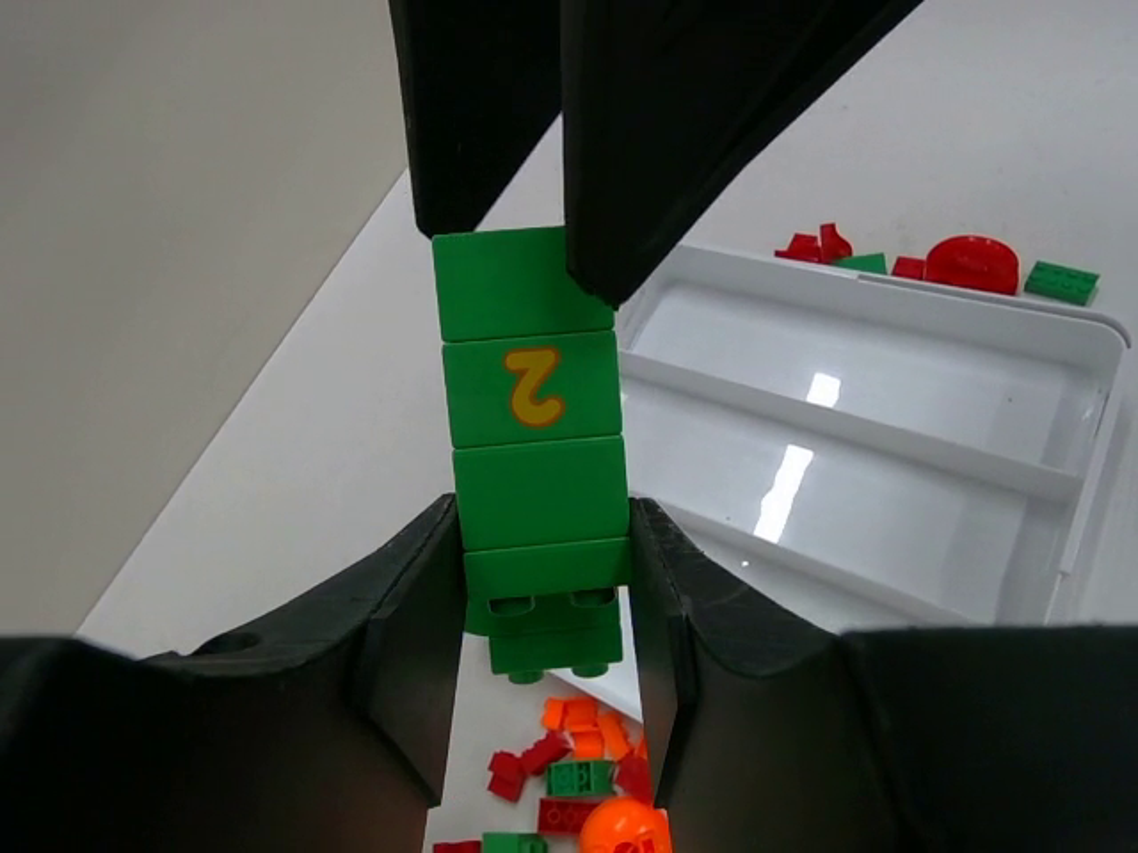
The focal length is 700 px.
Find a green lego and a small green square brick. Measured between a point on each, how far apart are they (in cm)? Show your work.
Green lego: at (552, 386), depth ≈ 12.8 cm
Small green square brick: at (539, 569), depth ≈ 13.1 cm
Gap in the image plane ≈ 3.4 cm
Depth gap = 13.1 - 12.8 = 0.3 cm
Straight-line distance = √(gap in the image plane² + depth gap²) = √(3.4² + 0.3²) = 3.4 cm
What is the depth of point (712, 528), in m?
0.388
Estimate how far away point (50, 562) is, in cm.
49.9
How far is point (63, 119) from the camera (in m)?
0.435
